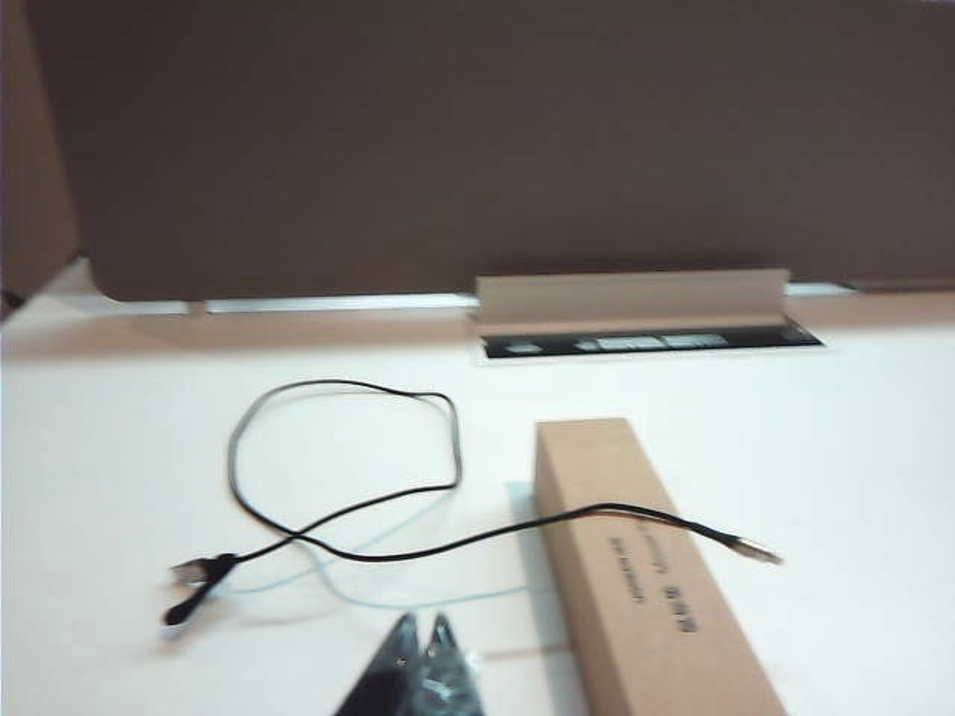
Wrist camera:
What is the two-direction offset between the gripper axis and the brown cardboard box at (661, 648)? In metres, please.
right: 0.085m and down: 0.184m
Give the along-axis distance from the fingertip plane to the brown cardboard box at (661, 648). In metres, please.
0.143m
